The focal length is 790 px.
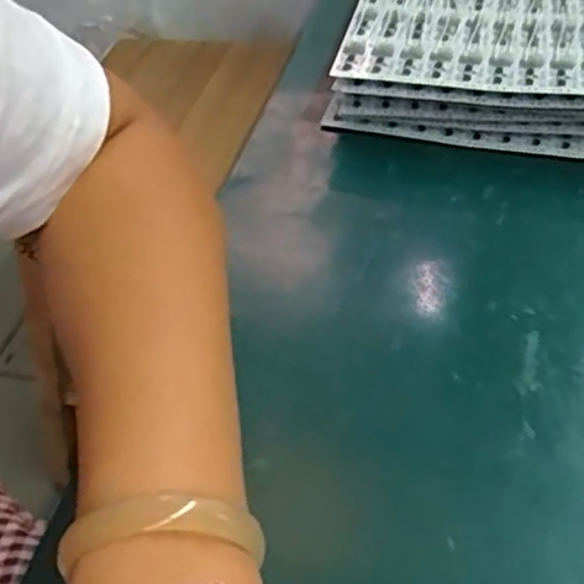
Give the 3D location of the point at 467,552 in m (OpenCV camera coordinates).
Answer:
(0.066, 0.098, 0.296)

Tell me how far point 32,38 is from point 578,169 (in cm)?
31.5

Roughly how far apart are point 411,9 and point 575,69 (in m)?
0.124

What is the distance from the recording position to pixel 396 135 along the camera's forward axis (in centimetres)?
49.9

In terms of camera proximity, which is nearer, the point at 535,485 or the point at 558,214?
the point at 535,485

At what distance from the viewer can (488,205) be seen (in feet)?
1.453

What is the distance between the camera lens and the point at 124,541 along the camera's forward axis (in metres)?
0.226

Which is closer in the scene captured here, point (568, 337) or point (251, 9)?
point (568, 337)

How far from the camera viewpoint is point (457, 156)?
0.483 metres

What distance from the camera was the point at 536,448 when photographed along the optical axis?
327mm

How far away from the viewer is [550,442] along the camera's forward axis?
1.074 ft

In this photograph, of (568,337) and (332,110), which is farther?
(332,110)

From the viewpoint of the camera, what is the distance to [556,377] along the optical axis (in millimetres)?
356

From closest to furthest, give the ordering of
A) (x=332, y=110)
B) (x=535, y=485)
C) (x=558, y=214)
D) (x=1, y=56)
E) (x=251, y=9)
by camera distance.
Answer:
(x=1, y=56), (x=535, y=485), (x=558, y=214), (x=332, y=110), (x=251, y=9)

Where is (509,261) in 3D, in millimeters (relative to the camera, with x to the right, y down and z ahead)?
(113, -16, 409)

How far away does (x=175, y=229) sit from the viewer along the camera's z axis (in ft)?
1.066

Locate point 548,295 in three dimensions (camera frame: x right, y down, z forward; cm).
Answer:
(12.8, 0.2, 39.2)

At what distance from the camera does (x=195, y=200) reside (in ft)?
1.115

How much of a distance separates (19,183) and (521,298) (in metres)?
0.237

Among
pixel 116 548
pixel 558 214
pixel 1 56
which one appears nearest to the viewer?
pixel 116 548

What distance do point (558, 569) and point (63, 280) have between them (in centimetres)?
21.1

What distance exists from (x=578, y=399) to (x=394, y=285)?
107 millimetres

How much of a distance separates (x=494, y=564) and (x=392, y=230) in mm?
190
